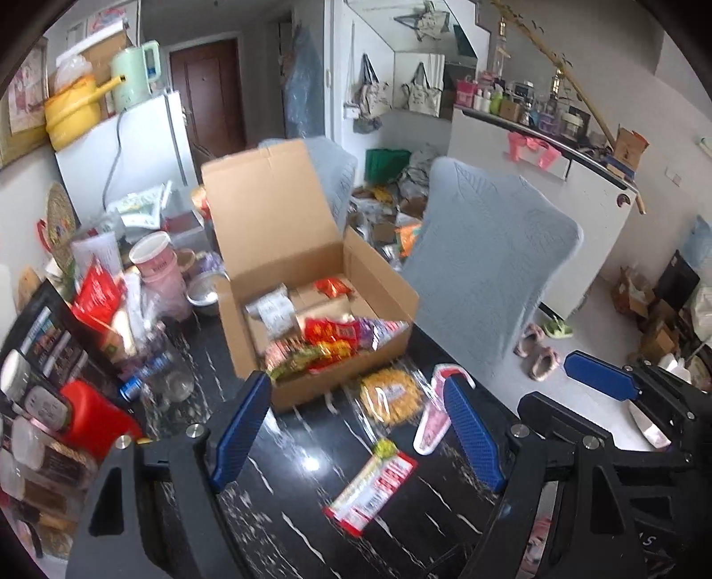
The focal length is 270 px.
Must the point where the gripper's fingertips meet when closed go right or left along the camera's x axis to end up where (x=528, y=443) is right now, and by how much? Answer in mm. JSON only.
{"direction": "right", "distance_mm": 54}

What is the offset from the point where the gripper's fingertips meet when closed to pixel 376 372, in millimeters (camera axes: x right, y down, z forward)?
(34, 75, 283)

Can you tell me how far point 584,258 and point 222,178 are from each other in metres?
1.64

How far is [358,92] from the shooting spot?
5.132ft

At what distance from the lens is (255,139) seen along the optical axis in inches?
112.99

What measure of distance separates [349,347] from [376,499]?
23.4cm

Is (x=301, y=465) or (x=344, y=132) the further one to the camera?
(x=344, y=132)

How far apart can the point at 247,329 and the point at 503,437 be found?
457 millimetres

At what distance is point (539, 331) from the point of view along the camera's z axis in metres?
1.26

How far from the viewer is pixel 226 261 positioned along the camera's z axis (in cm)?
44.9

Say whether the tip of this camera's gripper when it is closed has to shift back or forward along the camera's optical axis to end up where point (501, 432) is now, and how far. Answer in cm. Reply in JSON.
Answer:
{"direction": "back", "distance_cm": 5.9}

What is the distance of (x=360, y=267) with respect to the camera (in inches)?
19.60

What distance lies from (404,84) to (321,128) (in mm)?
864

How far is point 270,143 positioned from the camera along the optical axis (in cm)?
76.8

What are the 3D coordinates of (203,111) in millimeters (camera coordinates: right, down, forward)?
(-1948, -2449, 2481)

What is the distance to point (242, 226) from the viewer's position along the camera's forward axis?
462 millimetres

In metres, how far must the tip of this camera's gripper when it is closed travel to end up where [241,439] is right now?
0.07

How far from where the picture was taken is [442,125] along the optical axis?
65.11 inches

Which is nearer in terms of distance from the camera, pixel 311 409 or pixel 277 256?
pixel 311 409

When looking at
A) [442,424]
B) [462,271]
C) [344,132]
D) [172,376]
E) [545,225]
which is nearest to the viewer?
[442,424]

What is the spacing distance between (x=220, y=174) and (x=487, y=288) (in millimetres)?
679

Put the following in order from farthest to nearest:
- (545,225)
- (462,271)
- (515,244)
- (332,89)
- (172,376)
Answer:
1. (332,89)
2. (462,271)
3. (515,244)
4. (545,225)
5. (172,376)

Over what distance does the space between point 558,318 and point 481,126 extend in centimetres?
125.3

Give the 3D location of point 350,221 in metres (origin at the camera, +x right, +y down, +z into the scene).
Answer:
(-0.030, -0.551, 1.835)

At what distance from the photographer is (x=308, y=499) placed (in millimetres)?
293

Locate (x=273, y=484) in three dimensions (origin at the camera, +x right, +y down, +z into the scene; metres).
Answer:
(-0.111, 0.251, 0.303)

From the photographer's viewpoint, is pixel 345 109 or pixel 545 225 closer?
pixel 545 225
